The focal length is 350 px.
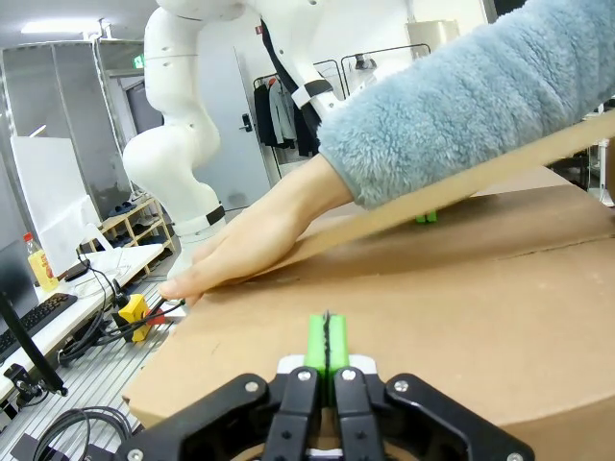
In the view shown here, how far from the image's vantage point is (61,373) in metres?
0.593

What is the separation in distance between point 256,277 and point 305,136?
3778mm

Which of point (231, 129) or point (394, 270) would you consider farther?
point (231, 129)

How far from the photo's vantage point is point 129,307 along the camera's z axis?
648mm

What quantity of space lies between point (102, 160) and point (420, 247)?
11.370 ft

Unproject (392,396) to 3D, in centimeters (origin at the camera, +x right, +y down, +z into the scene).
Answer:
(2.6, 4.8, 9.4)

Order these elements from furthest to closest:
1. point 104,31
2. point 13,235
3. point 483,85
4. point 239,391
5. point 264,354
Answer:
point 104,31 → point 13,235 → point 483,85 → point 264,354 → point 239,391

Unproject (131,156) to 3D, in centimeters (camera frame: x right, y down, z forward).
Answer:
(-30.7, -14.3, 53.2)

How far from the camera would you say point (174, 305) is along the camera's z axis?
694 mm

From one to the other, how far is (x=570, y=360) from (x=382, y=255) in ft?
0.517

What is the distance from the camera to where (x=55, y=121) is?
228.9 centimetres

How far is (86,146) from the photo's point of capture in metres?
2.694

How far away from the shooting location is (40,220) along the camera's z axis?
2.147 ft

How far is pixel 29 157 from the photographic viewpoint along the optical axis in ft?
2.113

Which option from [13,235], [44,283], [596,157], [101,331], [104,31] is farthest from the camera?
[104,31]

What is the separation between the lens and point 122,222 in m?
2.946

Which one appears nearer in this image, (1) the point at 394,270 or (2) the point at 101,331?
(1) the point at 394,270

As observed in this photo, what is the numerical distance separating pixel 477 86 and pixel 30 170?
0.921 m

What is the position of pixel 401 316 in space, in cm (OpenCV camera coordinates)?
(5.2, 4.3, 18.1)

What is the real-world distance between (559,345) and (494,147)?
0.454 feet

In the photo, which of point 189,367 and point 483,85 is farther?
point 483,85

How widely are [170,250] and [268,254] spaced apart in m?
3.493

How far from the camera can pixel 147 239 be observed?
321.3 centimetres
